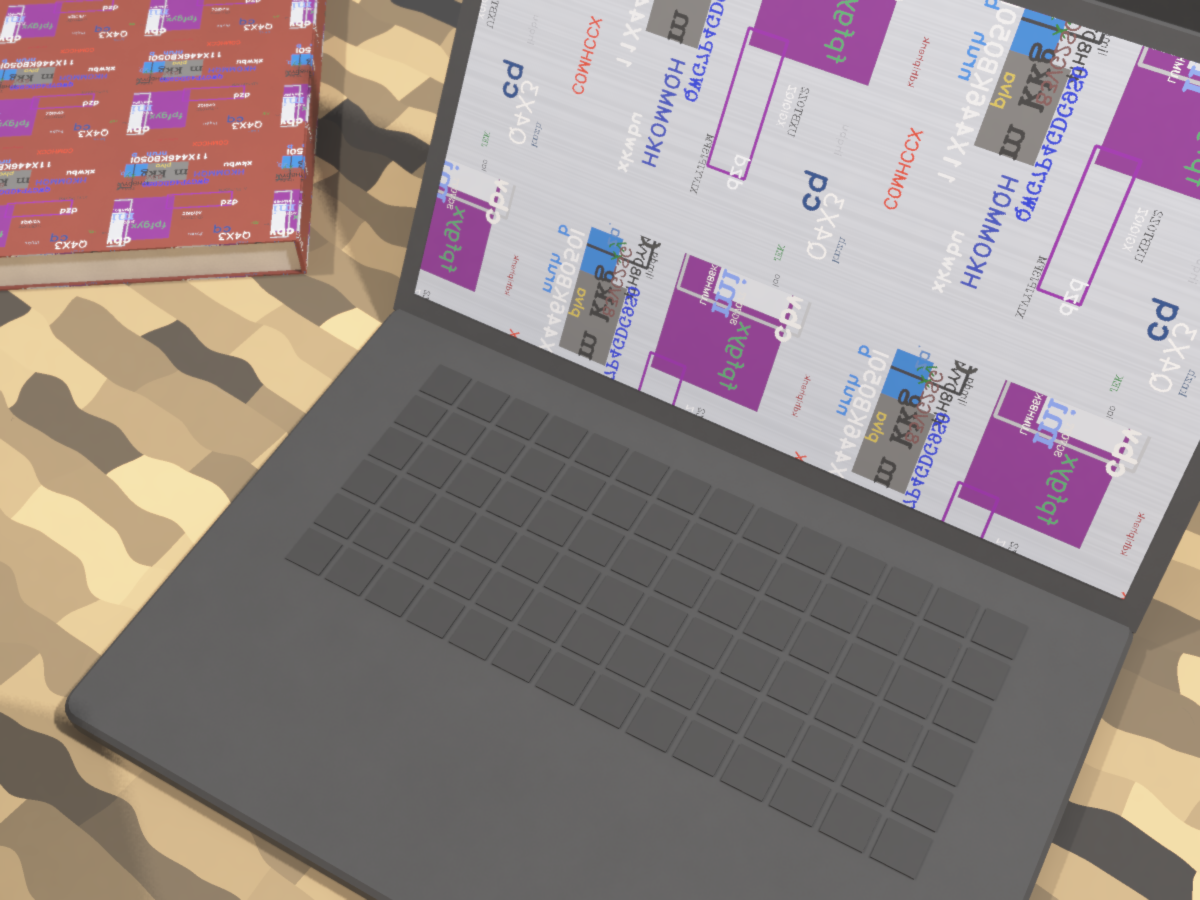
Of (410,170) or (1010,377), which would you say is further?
(410,170)

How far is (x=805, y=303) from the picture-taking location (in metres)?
0.58

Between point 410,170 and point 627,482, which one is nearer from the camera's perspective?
point 627,482

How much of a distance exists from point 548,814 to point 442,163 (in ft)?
0.90

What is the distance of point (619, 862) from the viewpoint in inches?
19.95

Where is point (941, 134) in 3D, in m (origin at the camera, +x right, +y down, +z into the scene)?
(0.124, -0.114, 0.537)

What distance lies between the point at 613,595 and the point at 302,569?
0.12 meters

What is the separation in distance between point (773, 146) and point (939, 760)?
0.23 meters

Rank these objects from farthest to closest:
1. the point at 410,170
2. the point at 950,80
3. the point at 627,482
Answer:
1. the point at 410,170
2. the point at 627,482
3. the point at 950,80

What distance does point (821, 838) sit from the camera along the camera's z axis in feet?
1.68

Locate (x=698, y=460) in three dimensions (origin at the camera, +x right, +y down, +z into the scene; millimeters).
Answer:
(40, 4, 605)

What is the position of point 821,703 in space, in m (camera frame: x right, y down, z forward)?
(0.081, 0.092, 0.540)

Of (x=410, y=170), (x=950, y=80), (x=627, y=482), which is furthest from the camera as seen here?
(x=410, y=170)

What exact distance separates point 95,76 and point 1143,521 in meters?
0.53

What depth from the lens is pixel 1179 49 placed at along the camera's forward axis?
498 millimetres

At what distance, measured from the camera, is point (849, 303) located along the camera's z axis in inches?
22.37

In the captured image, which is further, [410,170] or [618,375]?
[410,170]

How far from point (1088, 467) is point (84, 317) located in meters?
0.44

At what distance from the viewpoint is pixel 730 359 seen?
0.59 m

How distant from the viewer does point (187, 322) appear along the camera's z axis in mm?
668

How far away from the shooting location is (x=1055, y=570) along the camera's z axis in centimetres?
56.3

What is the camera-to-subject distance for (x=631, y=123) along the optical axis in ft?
1.92

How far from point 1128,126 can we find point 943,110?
64 millimetres
